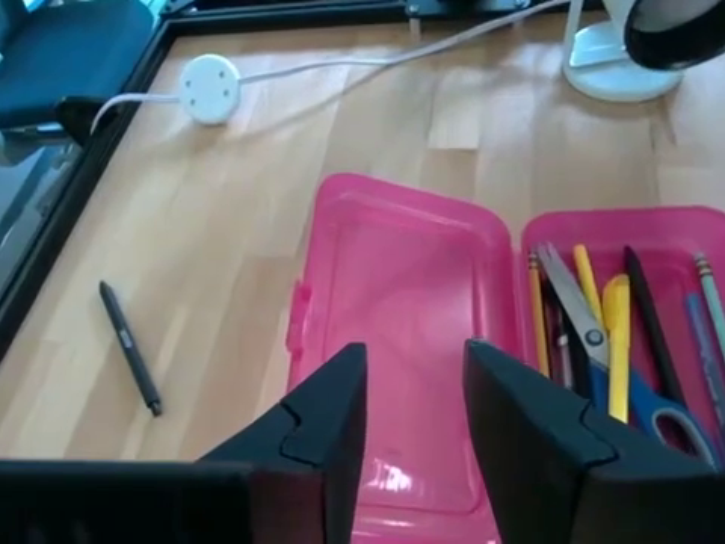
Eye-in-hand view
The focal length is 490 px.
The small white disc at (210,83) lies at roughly 506 millimetres from the camera.
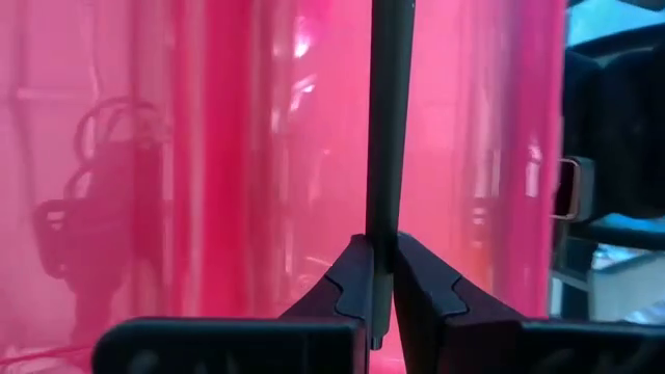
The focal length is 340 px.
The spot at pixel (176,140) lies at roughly 158 millimetres from the camera.
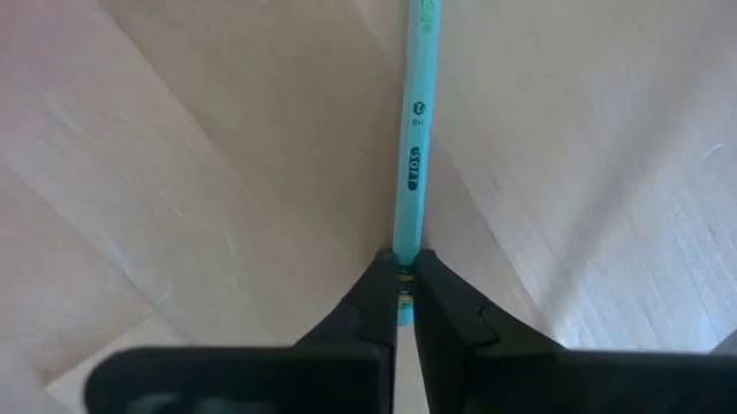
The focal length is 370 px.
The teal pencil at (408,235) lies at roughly 95 millimetres from the camera.
